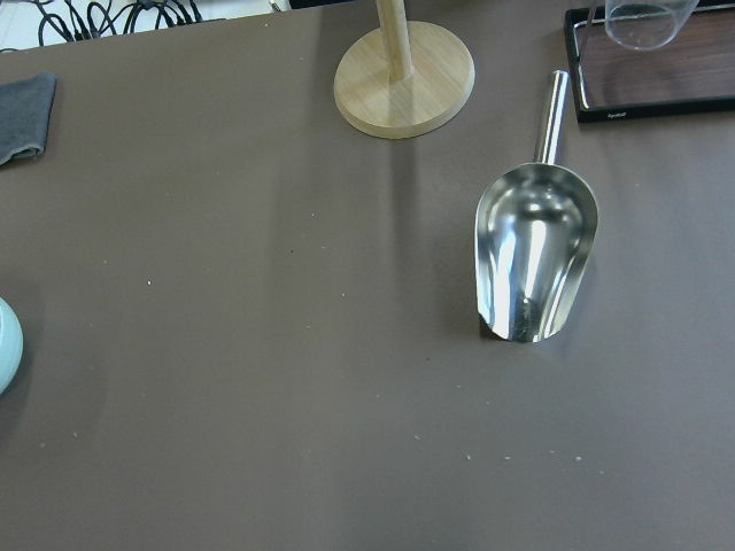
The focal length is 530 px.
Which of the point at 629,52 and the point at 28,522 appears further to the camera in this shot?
the point at 629,52

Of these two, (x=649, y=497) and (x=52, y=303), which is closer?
(x=649, y=497)

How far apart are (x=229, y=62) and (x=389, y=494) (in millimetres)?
508

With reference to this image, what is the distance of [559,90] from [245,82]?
0.349 meters

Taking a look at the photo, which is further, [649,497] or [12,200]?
[12,200]

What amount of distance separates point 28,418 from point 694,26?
74.7cm

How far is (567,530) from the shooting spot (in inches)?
15.03

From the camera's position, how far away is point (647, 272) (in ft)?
1.449

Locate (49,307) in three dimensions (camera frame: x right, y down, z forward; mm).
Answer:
(-327, 34, 543)

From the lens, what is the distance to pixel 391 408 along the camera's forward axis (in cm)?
43.9

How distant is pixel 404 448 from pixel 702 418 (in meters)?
0.223

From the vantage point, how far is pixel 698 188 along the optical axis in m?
0.461

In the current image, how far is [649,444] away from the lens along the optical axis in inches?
15.49

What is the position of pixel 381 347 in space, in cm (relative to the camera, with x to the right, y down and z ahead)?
(1.1, 6.4, 46.0)

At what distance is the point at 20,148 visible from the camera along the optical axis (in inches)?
24.43

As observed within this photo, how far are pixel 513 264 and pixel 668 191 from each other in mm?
158

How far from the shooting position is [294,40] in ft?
2.042

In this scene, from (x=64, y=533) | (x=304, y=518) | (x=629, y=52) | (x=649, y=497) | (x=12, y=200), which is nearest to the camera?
(x=649, y=497)

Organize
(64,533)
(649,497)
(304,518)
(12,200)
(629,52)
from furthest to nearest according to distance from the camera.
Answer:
(12,200), (629,52), (64,533), (304,518), (649,497)

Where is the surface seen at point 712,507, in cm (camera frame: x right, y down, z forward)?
(24.1, 16.5, 37.1)

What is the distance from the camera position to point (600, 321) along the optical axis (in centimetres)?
43.4

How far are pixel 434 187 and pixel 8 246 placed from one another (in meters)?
0.469

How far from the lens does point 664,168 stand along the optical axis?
47.5cm
